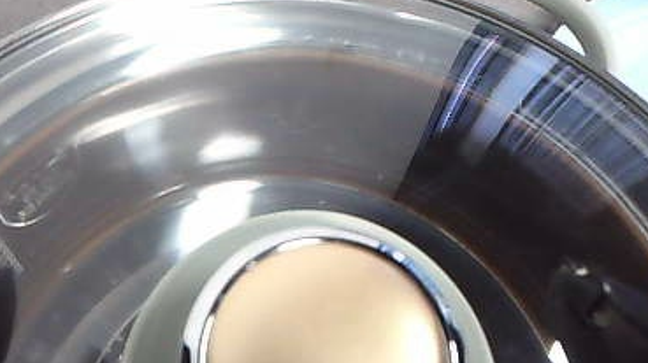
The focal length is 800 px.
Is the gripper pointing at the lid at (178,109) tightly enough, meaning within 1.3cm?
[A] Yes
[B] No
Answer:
[B]
